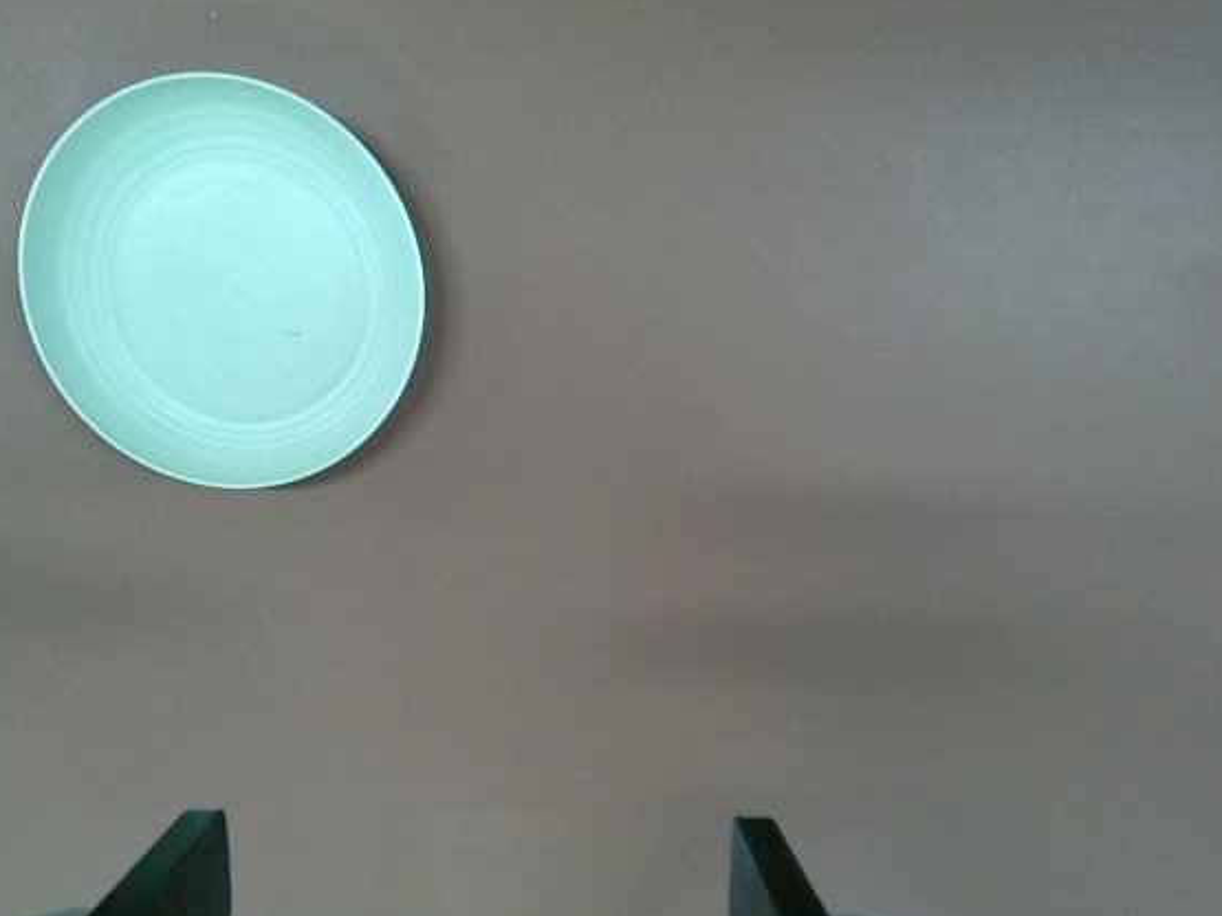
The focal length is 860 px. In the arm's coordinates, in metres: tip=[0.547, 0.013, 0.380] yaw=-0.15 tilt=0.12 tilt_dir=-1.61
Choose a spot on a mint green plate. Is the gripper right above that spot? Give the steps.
Mint green plate: pixel (223, 282)
Where the gripper would land: (513, 477)
Gap right in the picture: about -0.167 m
Gap up in the picture: about 0.118 m
Picture right, in the arm's axes = (cos(yaw), sin(yaw)) = (cos(-0.15), sin(-0.15)) = (0.989, -0.149)
Picture up, in the arm's axes = (-sin(yaw), cos(yaw)) = (0.149, 0.989)
Move = gap right * picture right + gap up * picture up = -0.167 * (0.989, -0.149) + 0.118 * (0.149, 0.989) = (-0.148, 0.142) m
New position = tip + move = (0.547, 0.013) + (-0.148, 0.142) = (0.399, 0.155) m
Distance to move = sqrt((-0.148)^2 + 0.142^2) = 0.205 m
Lined up (within 0.02 m)? 0.205 >= 0.02, so no
